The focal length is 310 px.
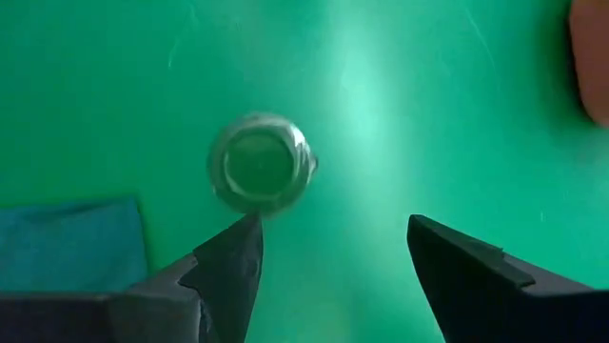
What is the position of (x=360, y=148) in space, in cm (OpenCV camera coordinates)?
(3.9, -2.0, 23.9)

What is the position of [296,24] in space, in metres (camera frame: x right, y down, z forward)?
(-0.010, -0.115, 0.237)

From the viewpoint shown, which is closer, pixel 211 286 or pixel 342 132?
pixel 211 286

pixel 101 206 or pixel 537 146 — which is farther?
pixel 537 146

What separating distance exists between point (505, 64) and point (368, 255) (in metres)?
0.187

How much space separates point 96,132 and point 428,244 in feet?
0.809

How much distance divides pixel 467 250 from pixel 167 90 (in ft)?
0.756

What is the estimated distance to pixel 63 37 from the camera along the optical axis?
0.230 metres

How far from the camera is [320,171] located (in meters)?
0.237

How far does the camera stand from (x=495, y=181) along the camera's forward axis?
24.4cm

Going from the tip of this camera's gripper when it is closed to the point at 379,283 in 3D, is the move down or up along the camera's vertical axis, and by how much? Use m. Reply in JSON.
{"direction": "down", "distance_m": 0.067}

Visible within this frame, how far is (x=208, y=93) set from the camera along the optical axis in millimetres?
234

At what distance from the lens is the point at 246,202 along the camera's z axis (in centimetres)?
13.1

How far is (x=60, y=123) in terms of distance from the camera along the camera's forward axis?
0.230 meters

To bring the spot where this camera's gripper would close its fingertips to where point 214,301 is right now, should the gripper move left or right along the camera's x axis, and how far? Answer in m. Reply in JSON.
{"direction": "left", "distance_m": 0.030}

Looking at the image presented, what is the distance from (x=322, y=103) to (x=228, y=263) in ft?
0.607

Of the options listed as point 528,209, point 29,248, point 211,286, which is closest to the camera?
point 211,286

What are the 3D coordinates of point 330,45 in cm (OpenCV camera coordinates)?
(1.6, -9.9, 23.8)

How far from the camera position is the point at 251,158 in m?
0.130

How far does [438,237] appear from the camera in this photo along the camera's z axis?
0.086 metres

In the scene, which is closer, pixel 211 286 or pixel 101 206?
pixel 211 286

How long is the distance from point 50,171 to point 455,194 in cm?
31.1

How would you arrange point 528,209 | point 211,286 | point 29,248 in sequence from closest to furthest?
point 211,286, point 29,248, point 528,209

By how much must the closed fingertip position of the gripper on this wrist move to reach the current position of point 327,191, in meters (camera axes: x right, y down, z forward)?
(0.003, -0.005, 0.129)

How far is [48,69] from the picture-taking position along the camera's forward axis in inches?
9.04

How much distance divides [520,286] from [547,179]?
0.240 m

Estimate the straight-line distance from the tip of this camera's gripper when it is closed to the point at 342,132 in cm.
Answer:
13.9
